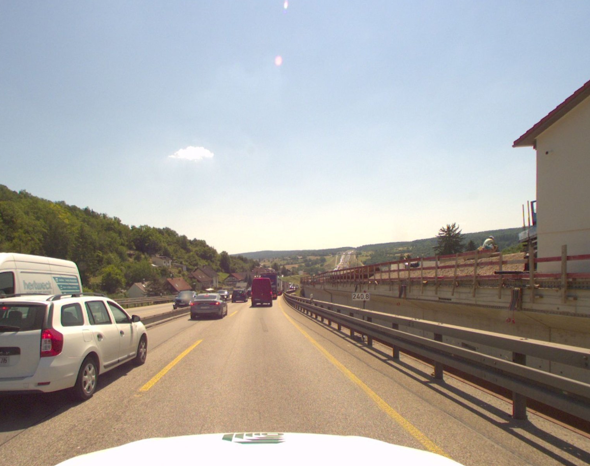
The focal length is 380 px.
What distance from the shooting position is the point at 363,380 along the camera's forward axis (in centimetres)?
631

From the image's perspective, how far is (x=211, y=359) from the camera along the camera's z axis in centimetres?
807

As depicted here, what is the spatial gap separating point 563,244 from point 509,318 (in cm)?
294

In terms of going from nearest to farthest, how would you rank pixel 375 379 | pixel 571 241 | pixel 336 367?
pixel 375 379 → pixel 336 367 → pixel 571 241

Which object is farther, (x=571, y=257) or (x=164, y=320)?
(x=164, y=320)

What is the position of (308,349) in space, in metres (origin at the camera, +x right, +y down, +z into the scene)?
(0.30, 2.97, 9.52)

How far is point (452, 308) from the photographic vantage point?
20.0m

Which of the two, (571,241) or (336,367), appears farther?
(571,241)

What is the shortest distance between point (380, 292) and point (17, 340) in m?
27.1

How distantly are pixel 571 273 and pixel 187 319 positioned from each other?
16.7 m

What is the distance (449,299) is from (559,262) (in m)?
6.03

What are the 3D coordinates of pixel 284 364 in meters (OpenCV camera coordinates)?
(-0.26, 2.64, 7.40)

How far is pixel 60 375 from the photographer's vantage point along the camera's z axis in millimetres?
4124

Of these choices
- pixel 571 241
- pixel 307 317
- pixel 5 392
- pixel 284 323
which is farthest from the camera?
pixel 307 317

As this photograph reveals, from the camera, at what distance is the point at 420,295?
875 inches

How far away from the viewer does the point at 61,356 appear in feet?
13.9

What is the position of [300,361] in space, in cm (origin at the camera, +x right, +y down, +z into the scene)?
(8, 274, 797)

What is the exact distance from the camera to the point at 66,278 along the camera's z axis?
10704 millimetres

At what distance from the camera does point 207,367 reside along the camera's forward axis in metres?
7.10

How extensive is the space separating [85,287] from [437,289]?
53.6 ft

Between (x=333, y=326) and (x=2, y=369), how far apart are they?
42.9 feet

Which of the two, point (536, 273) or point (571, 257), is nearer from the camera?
point (571, 257)

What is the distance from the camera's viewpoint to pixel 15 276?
8363 mm
